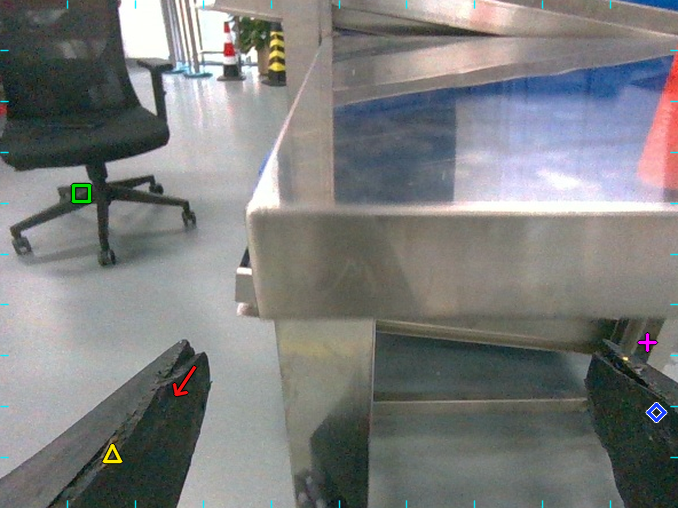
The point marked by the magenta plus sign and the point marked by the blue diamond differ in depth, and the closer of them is the point marked by the blue diamond.
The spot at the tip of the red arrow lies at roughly 8.5 centimetres from the camera.
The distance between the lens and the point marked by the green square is 175.9 centimetres.
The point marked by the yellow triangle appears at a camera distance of 6.8 centimetres.
